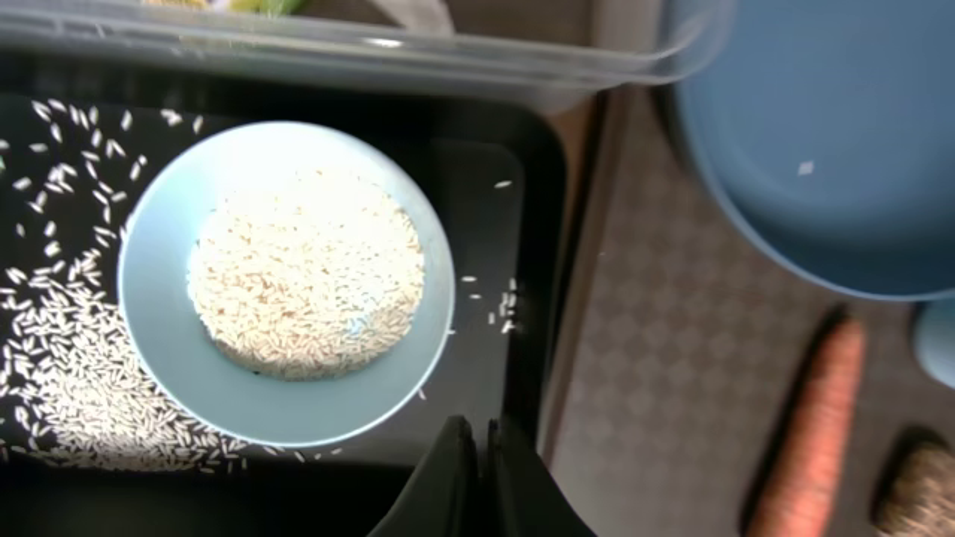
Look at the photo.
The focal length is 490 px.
1. Looking from the gripper camera, is the light-blue bowl seen at (270, 410) or the black tray seen at (466, 143) the one farther from the fingertips? Format: JSON
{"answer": "black tray"}
2. Does the gripper move toward the orange carrot when it travels right? Format: JSON
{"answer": true}
3. up or down in the image to move the gripper away from the orange carrot? Format: JSON
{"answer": "up"}
4. Given the rice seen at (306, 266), is the black tray seen at (466, 143) left or right of it in the image? Format: JSON
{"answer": "right"}
5. Say the robot moves its gripper 6 cm forward in the direction it's pointing. Would the fingertips end up short of where they'd be level with the rice? Format: JSON
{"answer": true}
